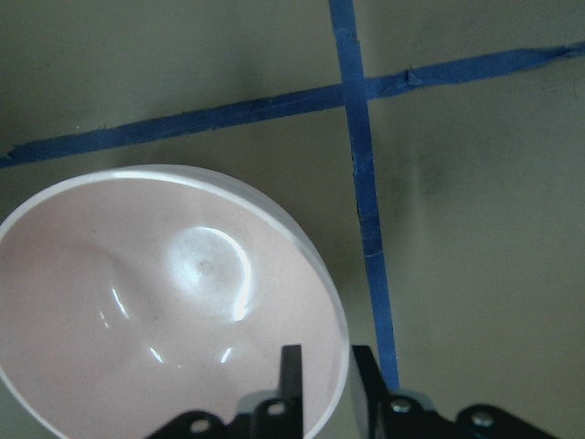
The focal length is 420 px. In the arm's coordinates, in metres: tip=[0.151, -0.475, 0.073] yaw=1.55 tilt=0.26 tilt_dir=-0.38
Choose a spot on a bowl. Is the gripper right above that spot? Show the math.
Bowl: at (138, 302)
Going straight down, the gripper lands at: (327, 338)
Offset right in the image ≈ -0.096 m
Offset up in the image ≈ 0.000 m
Image right, in the arm's axes = (cos(yaw), sin(yaw)) = (cos(1.55), sin(1.55)) = (0.021, 1.000)
Image up, in the arm's axes = (-sin(yaw), cos(yaw)) = (-1.000, 0.021)
Move = offset right × image right + offset up × image up = -0.096 × (0.021, 1.000) + 0.000 × (-1.000, 0.021) = (-0.002, -0.096) m
Target = tip + move = (0.151, -0.475) + (-0.002, -0.096) = (0.149, -0.571) m
Length of the move = √((-0.002)² + (-0.096)²) = 0.096 m
Lined up (within 0.02 m)? 0.096 ≥ 0.02, so no
